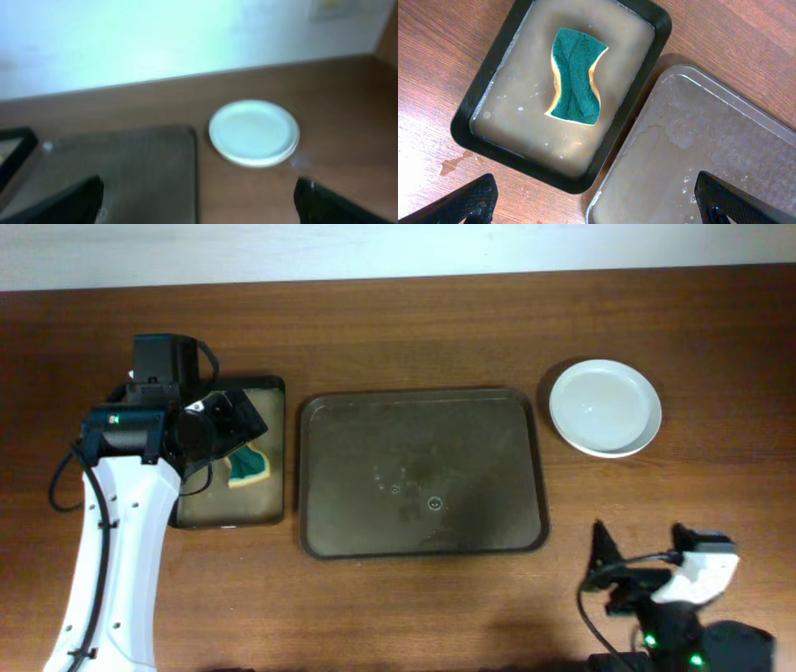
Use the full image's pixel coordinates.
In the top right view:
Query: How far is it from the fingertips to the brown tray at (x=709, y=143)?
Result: About 30.3 cm
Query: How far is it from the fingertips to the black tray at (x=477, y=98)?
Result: About 22.7 cm
